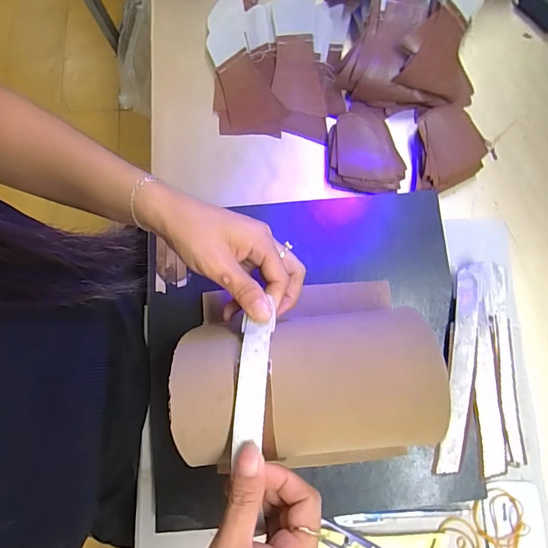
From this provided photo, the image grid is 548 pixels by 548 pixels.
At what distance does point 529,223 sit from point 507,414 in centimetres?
20.2

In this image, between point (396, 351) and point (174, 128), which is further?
point (174, 128)

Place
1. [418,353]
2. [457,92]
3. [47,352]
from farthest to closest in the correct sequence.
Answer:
[457,92], [418,353], [47,352]

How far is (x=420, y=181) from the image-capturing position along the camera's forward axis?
42.1 centimetres

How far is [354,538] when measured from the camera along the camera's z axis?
365mm

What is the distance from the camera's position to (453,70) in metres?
0.429

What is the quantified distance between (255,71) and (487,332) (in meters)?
0.372

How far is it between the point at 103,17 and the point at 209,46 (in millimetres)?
793

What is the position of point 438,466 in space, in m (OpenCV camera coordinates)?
(0.151, 0.176, 0.360)

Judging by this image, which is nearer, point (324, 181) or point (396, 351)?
point (396, 351)

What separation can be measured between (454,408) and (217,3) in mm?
513

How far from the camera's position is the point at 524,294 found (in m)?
0.409

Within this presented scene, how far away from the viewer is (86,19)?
4.227 feet

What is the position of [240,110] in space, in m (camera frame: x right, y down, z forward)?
(-0.039, -0.187, 0.451)

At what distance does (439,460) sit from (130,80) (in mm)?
714

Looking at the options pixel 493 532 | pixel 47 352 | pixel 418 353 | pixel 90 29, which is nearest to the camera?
pixel 47 352

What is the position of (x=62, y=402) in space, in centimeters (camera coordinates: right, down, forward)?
(-11.9, 7.2, 22.1)

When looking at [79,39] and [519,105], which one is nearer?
[519,105]

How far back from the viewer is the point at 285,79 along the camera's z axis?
453 millimetres

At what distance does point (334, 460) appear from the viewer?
35.3cm

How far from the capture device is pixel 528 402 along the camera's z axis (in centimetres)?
39.1

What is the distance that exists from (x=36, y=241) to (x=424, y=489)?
369 millimetres

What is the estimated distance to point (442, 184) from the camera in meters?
0.421
